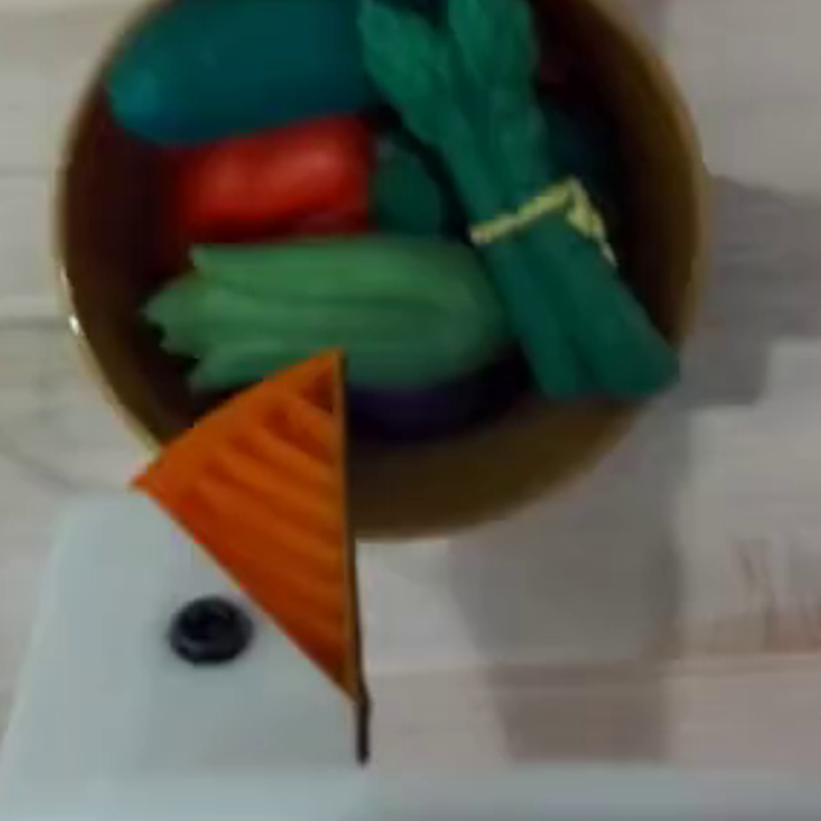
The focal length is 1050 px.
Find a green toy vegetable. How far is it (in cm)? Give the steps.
Pixel: (385, 296)
Edge pixels: (145, 314), (498, 309)
Apparent size = √((498 - 145)² + (314 - 309)²) = 353 px
Real size ≈ 9.0 cm
Depth = focal length · real size / apparent size = 1050 · 9.0 / 353 = 26.8 cm
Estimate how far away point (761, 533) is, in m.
0.340
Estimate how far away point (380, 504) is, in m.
0.258
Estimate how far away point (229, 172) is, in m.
0.262
